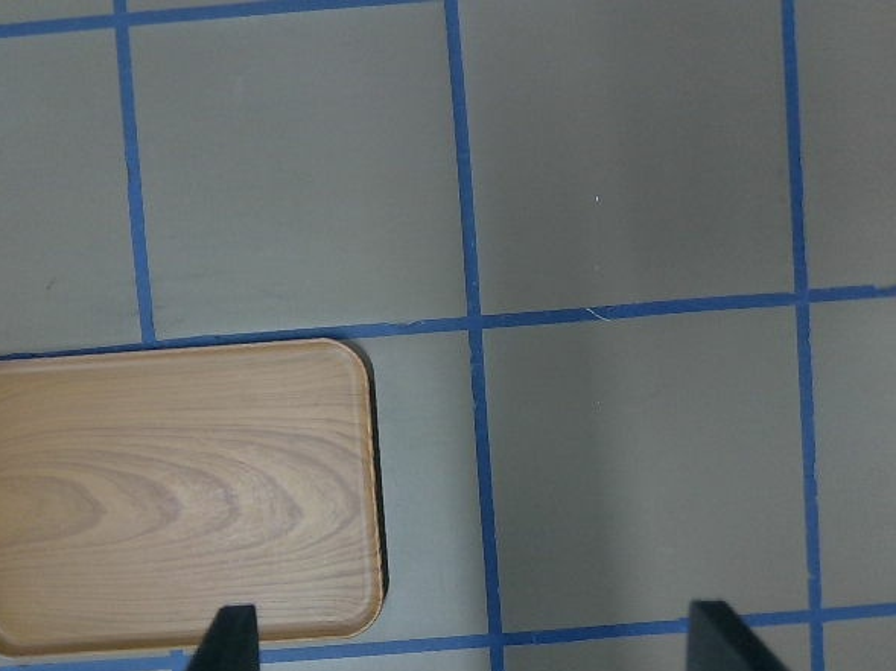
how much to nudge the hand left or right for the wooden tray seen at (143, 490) Left: 218 mm
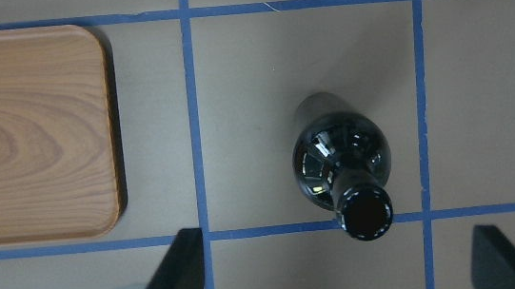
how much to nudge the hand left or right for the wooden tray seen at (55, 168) Left: 273 mm
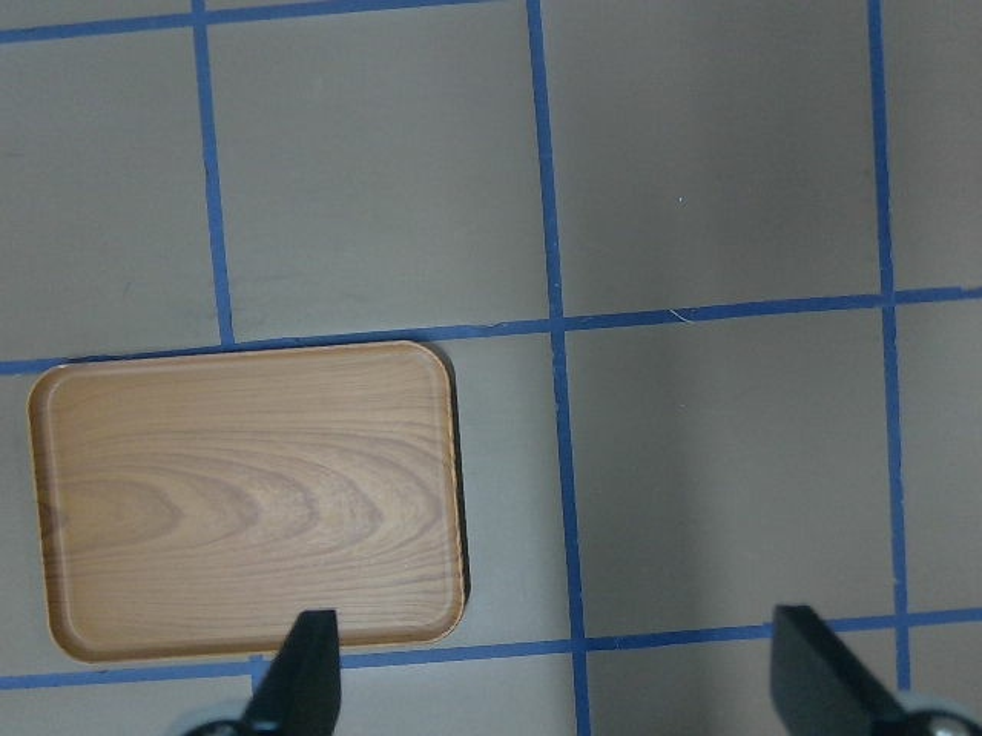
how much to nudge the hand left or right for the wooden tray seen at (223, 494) Left: 218 mm
